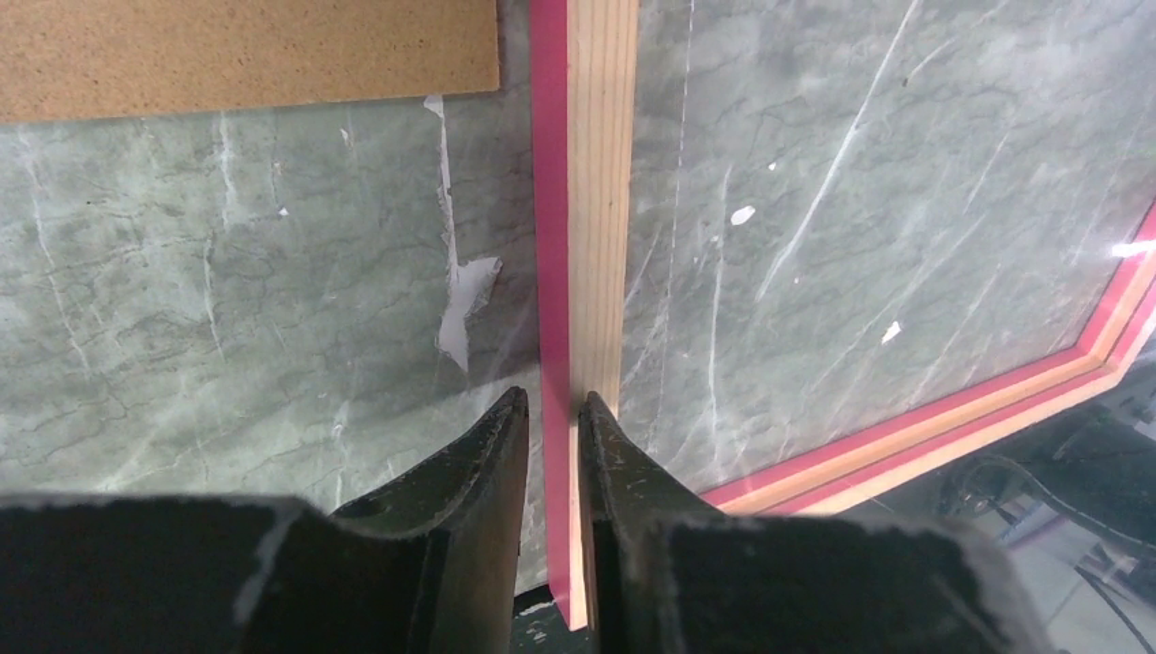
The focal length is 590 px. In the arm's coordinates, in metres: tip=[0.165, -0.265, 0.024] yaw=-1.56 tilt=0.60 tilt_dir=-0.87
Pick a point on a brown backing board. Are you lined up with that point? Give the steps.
Brown backing board: at (102, 57)
Where the gripper would land if it went straight down: (530, 372)
Gap right in the image ≈ -0.070 m
Gap up in the image ≈ 0.081 m
Image right, in the arm's axes = (cos(yaw), sin(yaw)) = (cos(-1.56), sin(-1.56)) = (0.011, -1.000)
Image up, in the arm's axes = (-sin(yaw), cos(yaw)) = (1.000, 0.011)
Move = gap right * image right + gap up * image up = -0.070 * (0.011, -1.000) + 0.081 * (1.000, 0.011) = (0.080, 0.071) m
Goal = tip + move = (0.165, -0.265) + (0.080, 0.071) = (0.245, -0.194) m
Distance to move = sqrt(0.080^2 + 0.071^2) = 0.107 m
Lined up (within 0.02 m)? 0.107 >= 0.02, so no
